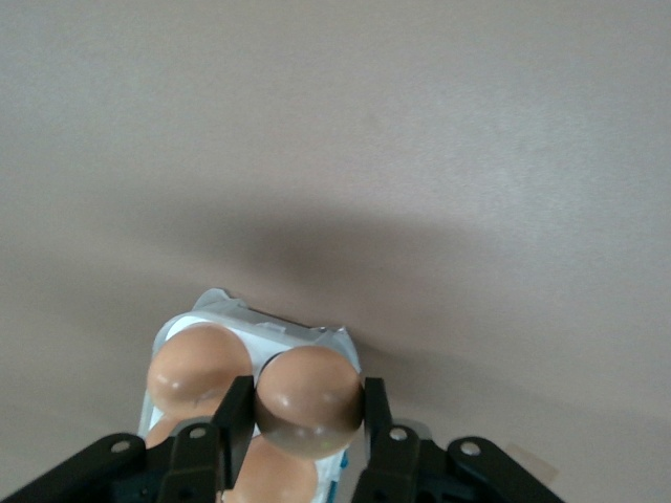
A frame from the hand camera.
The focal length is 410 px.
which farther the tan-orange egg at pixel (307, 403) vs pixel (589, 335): pixel (589, 335)
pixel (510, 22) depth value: 19.1 cm
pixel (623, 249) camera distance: 19.4 cm
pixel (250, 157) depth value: 21.8 cm
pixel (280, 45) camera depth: 20.9 cm
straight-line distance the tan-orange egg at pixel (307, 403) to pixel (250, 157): 13.6 cm
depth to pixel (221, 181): 22.2 cm
